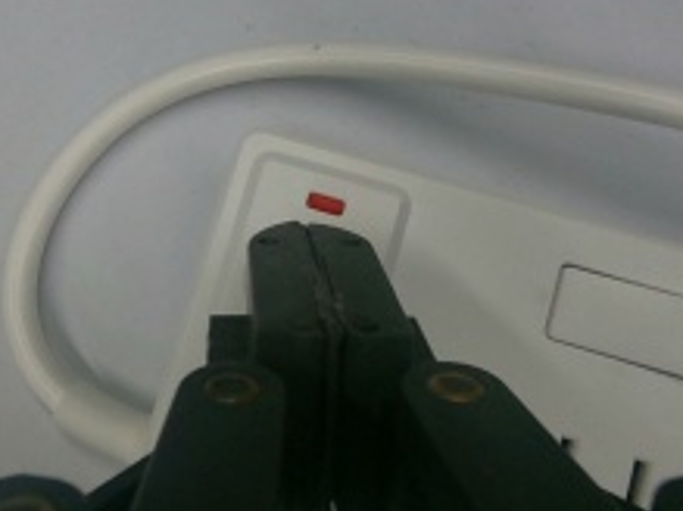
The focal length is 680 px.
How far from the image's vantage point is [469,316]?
0.405 ft

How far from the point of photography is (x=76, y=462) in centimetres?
13.8

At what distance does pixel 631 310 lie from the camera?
0.126m

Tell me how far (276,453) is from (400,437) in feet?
0.054

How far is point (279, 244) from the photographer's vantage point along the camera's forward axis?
95 millimetres

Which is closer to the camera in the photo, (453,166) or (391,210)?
(391,210)

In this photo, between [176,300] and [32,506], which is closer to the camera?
[32,506]

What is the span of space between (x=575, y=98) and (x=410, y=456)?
0.366 feet

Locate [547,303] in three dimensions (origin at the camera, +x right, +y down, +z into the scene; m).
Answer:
(0.035, 0.008, 0.125)

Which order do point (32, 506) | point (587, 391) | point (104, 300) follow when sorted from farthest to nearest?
point (104, 300)
point (587, 391)
point (32, 506)

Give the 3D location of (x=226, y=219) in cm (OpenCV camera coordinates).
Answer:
(-2.1, -0.7, 12.1)

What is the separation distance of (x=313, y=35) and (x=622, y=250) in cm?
8.0

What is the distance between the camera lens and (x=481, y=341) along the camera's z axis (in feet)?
0.403

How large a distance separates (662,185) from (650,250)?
0.034 metres

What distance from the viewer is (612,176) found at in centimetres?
15.5

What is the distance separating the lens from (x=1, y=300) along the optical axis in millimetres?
141

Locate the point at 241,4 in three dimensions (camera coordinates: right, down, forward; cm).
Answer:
(-2.4, -5.9, 15.7)

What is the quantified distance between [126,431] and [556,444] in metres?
0.098

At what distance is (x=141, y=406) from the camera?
0.141 m

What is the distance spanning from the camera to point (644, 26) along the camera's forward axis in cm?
16.1

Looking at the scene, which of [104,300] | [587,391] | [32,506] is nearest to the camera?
[32,506]

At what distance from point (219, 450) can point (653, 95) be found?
0.443 ft
